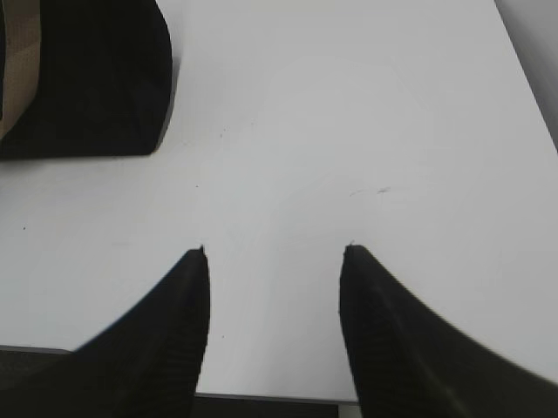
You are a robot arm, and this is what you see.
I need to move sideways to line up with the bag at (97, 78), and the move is 134 mm to the left.
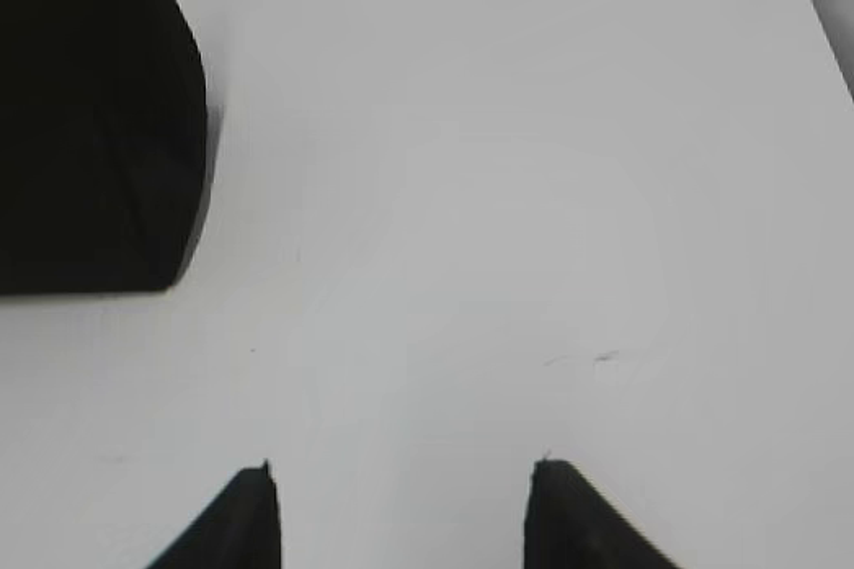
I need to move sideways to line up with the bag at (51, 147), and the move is 141 mm to the left.
